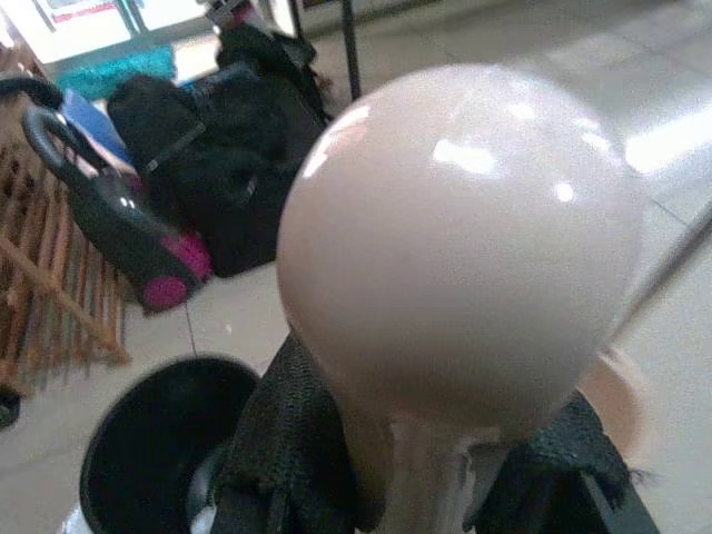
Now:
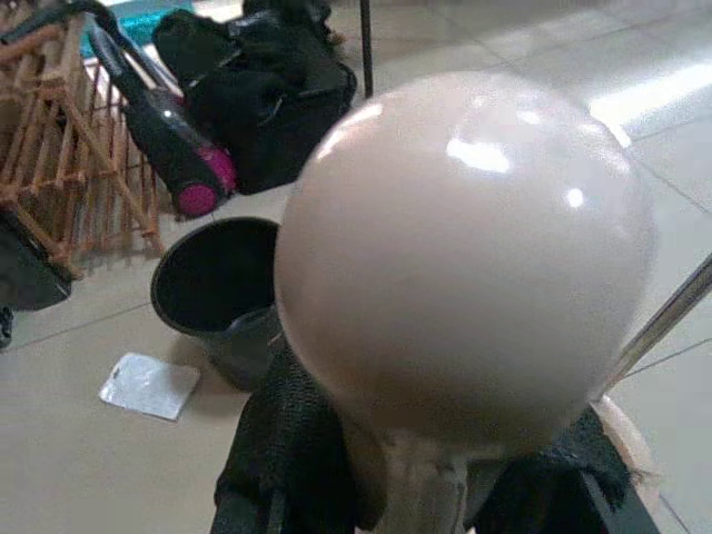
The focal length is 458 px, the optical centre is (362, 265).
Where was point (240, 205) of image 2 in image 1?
[218, 291]
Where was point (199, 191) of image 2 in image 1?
[167, 285]
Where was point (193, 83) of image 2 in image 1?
[152, 166]
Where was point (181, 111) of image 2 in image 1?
[139, 198]
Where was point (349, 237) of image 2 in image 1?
moved
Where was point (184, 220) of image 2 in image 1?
[152, 314]
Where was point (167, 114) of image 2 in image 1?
[122, 203]
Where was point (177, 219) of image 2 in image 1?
[144, 313]
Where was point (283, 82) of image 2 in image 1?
[258, 154]
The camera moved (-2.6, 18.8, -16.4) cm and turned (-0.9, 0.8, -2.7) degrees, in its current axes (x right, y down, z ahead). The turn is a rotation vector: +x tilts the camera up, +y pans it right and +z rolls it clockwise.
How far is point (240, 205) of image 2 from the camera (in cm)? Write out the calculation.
In image 1: (218, 291)
Lens distortion: small
Without the rotation = (218, 291) rotated by (0.9, -0.8, 2.7) degrees = (210, 277)
Parallax in y = 277 - 205 = 72 px
Pixels from centre = 277 - 265 = 12 px
Depth = (focal length · move down - pixels from centre · move ahead) / parallax = (458 · 18.8 - 12 · (-16.4)) / 72 = (8610.4 - (-196.8)) / 72 = 8807.2 / 72 = 122.3 cm
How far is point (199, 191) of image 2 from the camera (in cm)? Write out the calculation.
In image 1: (167, 285)
Lens distortion: small
Without the rotation = (167, 285) rotated by (0.9, -0.8, 2.7) degrees = (159, 268)
Parallax in y = 268 - 191 = 77 px
Pixels from centre = 268 - 265 = 3 px
Depth = (focal length · move down - pixels from centre · move ahead) / parallax = (458 · 18.8 - 3 · (-16.4)) / 77 = (8610.4 - (-49.2)) / 77 = 8659.6 / 77 = 112.5 cm
